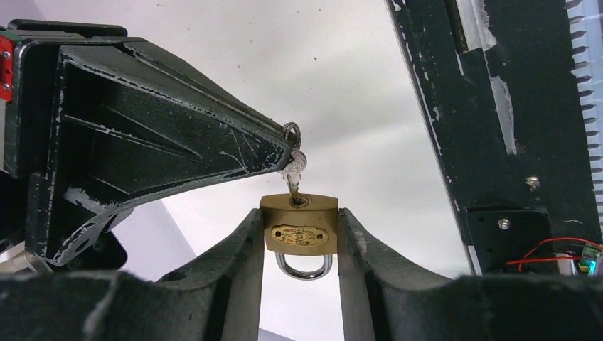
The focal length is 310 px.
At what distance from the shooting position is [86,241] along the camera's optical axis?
5.67 inches

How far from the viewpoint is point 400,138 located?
0.332 meters

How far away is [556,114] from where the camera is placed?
24.3 centimetres

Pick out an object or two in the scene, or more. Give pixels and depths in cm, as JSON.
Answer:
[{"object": "key", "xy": [294, 186], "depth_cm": 14.0}, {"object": "padlock", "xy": [299, 231], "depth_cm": 14.0}]

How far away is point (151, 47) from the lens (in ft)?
0.423

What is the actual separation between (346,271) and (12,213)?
13.7 centimetres

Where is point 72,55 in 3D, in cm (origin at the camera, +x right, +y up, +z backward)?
(-7.4, 3.6, -9.5)

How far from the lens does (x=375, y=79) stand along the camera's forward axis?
315mm

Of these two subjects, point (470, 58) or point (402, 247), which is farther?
point (402, 247)

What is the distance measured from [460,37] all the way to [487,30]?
0.79 inches

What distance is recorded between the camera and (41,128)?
0.105 m

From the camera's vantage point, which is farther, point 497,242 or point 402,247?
point 402,247

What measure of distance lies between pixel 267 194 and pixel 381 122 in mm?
253

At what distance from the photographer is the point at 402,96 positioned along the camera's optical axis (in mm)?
309

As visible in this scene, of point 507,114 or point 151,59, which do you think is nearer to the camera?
point 151,59

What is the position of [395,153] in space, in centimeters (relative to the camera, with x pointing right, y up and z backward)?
(10.0, 2.1, -34.5)

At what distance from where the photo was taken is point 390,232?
0.408m

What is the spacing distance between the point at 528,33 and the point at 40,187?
31.1cm
